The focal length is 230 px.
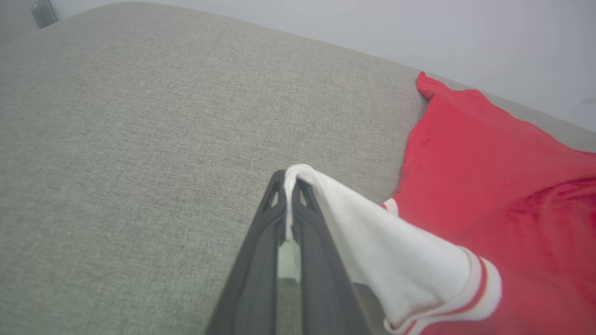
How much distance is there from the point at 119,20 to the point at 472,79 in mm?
750

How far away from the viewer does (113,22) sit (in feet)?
0.94

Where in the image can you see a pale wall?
(419,28)

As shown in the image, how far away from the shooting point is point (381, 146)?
0.701 feet

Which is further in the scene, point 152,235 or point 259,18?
point 259,18

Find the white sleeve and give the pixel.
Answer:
(396, 251)

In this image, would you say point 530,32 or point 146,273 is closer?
point 146,273

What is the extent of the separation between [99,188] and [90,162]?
0.02 meters

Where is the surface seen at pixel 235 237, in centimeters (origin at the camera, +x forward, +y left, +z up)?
(14.0, 3.7, -4.8)

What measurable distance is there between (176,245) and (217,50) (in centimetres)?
23.2

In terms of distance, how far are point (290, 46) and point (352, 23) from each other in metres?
0.27

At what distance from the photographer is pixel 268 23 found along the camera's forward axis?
533mm

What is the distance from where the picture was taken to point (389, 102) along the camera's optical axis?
10.66 inches

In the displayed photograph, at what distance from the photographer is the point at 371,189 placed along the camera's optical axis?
180 millimetres

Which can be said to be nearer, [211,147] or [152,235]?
[152,235]

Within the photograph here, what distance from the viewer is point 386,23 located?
50.5 cm

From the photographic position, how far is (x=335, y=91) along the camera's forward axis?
0.26 meters

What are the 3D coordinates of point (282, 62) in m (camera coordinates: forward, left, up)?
(0.284, 0.016, 0.123)

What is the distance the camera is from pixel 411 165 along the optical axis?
0.683 ft

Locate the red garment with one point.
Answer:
[503, 186]
